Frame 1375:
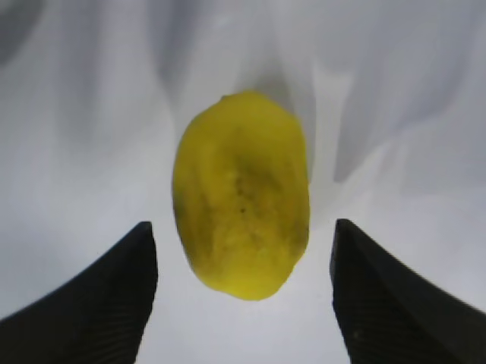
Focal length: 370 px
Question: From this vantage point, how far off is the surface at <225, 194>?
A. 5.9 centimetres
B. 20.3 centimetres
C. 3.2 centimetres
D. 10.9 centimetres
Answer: D

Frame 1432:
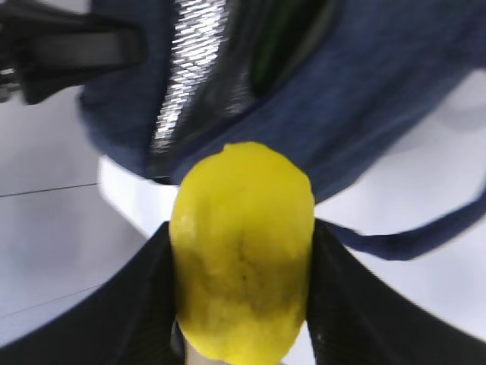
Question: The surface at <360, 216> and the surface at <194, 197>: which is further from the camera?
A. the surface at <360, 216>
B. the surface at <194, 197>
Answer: A

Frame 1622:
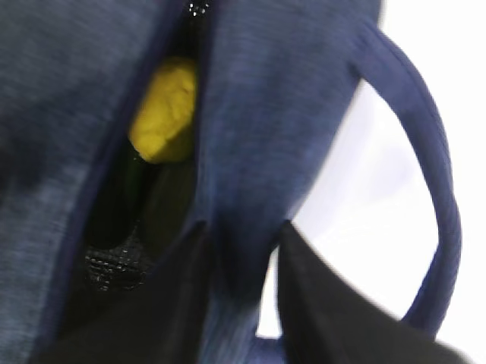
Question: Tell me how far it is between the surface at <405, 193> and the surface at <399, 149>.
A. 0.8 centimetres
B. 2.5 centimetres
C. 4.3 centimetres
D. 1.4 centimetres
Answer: C

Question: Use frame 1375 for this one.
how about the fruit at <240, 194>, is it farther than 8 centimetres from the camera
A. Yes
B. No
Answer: A

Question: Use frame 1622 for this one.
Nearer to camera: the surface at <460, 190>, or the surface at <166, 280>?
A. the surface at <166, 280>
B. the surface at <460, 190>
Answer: A

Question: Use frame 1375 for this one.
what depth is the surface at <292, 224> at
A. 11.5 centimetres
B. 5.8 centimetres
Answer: A

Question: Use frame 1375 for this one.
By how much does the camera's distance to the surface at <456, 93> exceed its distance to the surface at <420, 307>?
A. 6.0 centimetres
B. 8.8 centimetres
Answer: A

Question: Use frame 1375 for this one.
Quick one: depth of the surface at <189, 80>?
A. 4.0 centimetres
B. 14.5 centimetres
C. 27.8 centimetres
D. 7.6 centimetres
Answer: B

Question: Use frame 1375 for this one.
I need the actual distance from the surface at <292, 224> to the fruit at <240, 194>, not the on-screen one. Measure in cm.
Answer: 1.9 centimetres

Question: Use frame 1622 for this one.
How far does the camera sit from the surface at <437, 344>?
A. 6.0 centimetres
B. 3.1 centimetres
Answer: A

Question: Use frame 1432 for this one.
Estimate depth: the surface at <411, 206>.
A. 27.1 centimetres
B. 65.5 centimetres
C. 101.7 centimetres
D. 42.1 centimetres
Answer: A

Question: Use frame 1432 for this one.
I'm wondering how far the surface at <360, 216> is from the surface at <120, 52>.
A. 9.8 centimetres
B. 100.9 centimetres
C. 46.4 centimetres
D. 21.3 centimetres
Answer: D

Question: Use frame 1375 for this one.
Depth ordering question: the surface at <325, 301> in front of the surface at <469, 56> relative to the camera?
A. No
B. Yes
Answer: A

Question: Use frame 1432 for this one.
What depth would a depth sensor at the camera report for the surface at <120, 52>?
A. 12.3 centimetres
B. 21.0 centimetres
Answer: B

